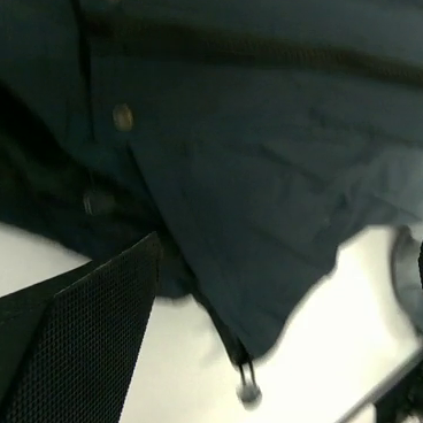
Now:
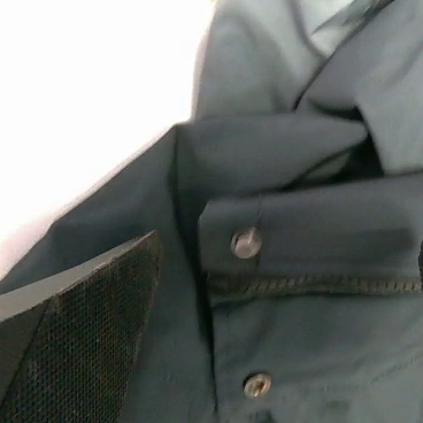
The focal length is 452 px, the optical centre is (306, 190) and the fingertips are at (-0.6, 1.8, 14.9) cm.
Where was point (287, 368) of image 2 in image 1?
[147, 106]
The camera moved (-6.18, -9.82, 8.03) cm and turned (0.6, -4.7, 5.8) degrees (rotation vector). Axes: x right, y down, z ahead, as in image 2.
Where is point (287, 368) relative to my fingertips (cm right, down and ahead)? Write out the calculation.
In image 1: (147, 106)
Lens distortion: small
Corrected for the turn = (147, 106) rotated by (-0.6, 4.7, -5.8) degrees = (181, 127)
Parallax in y = 127 - 368 = -241 px
Pixels from centre = 127 - 190 = -63 px
Depth = (focal length * move down - pixels from centre * move ahead) / parallax = (452 * (-9.82) - (-63) * 8.03) / (-241) = (-4438.64 - (-505.89)) / (-241) = -3932.75 / (-241) = 16.3 cm
Right of the camera = (x - centre x) * depth / focal length = (287 - 306) * 16.3 / 452 = -0.7 cm
Down from the camera = (y - centre y) * depth / focal length = (368 - 190) * 16.3 / 452 = 6.4 cm
Offset = (right, down, depth) - fingertips = (-0.7, 6.4, 16.3) - (-0.6, 1.8, 14.9) = (-0.1, 4.6, 1.4) cm
Between the fingers? no
